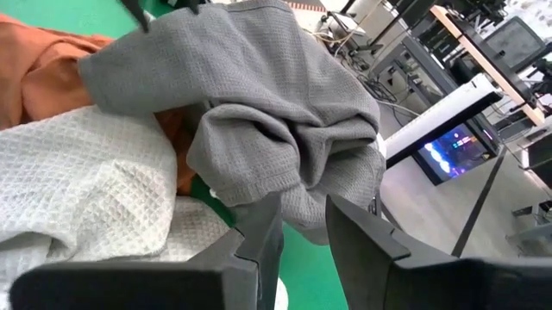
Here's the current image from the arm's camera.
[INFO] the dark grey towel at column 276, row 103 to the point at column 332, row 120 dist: 7.3 cm
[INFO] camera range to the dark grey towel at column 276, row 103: 26.4 cm
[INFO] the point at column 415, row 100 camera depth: 300.4 cm
